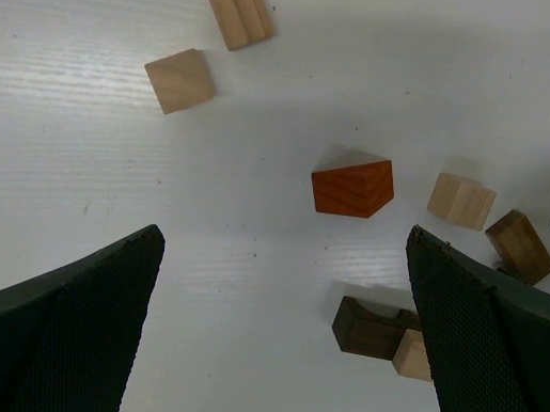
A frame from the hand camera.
For the orange wedge to end up at the tan cube located at (179, 80), does it shift right or left?
left
Say whether the tan cube located at (179, 80) appears up or down from the orange wedge in the image.
up
